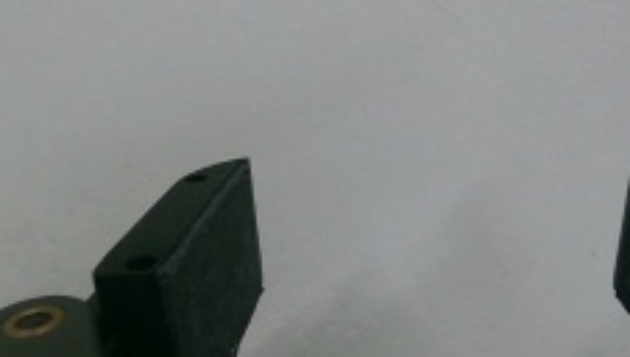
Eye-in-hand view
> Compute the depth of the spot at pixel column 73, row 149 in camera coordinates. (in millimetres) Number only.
159
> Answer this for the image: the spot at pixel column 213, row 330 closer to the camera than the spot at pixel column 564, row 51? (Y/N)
Y.
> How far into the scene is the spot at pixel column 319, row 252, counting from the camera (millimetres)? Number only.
142
